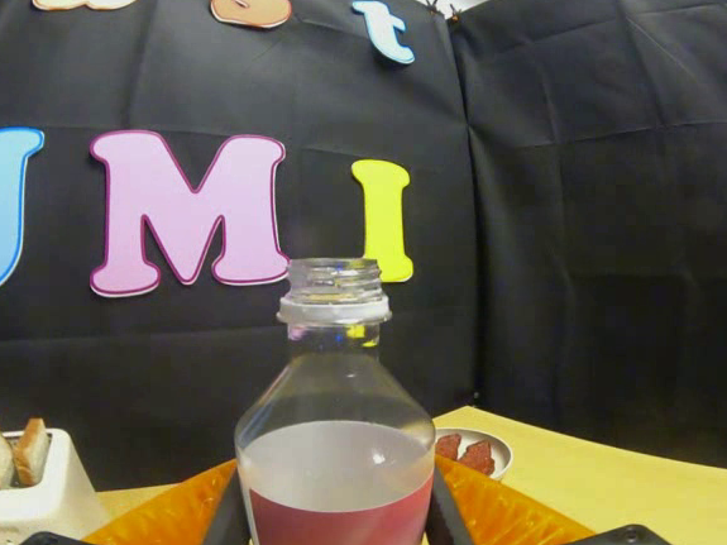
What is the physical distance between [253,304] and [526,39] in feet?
3.894

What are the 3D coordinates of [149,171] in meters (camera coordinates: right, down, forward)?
(-0.327, -0.184, 0.563)

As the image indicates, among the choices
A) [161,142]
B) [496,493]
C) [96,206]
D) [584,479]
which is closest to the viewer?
[496,493]

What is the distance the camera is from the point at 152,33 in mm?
564

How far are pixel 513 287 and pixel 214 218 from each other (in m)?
0.801

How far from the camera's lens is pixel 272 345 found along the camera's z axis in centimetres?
67.8

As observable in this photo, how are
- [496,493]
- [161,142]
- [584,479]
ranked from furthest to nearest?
[161,142]
[584,479]
[496,493]

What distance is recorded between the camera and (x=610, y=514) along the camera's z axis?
0.357m

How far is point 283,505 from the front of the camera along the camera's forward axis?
94 mm

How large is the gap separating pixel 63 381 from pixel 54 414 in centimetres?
6.0

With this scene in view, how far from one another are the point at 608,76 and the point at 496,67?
0.390 meters

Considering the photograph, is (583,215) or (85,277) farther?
(583,215)

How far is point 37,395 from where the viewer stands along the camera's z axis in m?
0.422

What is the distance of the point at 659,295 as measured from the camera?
2.599 feet

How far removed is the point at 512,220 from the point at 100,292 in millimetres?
1015

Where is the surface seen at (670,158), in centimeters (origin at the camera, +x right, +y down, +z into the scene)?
(72.8, -31.8, 74.5)

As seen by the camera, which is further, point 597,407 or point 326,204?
point 597,407

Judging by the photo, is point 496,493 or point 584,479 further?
point 584,479

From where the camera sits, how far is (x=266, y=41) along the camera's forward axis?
0.722 m

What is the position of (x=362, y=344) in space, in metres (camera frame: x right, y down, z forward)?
(0.000, 0.023, 0.115)

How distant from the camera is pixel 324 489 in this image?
0.093m

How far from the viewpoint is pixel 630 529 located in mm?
64

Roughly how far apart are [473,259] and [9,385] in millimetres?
1071
